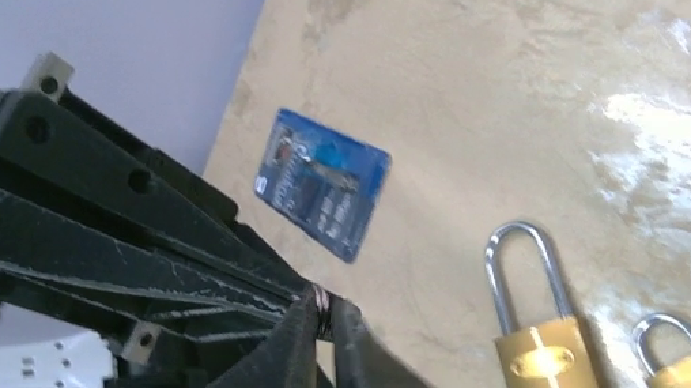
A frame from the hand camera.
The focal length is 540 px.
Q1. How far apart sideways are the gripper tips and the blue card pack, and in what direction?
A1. 0.7cm to the left.

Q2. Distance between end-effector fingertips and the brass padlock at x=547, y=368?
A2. Approx. 21.0cm.

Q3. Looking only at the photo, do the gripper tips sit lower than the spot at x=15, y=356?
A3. No.

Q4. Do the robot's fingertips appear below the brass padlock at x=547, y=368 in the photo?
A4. No.

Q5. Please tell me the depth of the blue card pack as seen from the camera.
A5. Approx. 51.5cm.

